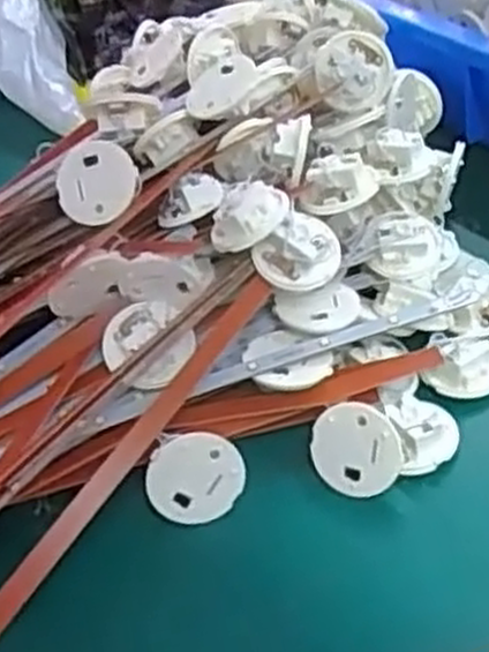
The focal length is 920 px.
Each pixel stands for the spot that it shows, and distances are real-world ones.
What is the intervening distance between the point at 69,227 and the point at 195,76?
0.100m

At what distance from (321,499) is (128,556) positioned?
0.267 ft

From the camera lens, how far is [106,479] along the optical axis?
1.236 ft

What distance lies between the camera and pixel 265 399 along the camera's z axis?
0.396 metres

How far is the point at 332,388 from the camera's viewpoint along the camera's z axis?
1.314 ft

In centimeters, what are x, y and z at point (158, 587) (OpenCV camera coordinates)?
(-3.4, 10.5, 38.5)

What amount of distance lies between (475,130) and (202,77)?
0.179m

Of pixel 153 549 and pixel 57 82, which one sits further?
pixel 57 82

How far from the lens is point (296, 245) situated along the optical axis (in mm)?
396

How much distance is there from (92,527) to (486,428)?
0.563 ft

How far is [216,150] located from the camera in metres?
0.439

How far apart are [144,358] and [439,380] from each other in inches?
5.14

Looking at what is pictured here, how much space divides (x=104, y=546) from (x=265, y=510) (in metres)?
0.066

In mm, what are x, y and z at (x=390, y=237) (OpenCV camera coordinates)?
(69, -42, 428)

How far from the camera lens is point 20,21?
65.6 centimetres

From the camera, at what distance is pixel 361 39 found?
0.435 m

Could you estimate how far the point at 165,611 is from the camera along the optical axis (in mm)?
384

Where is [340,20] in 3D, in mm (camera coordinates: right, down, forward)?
(51, -161, 474)

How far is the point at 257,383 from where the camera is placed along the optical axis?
0.392 meters

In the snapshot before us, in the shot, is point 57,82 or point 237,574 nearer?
point 237,574
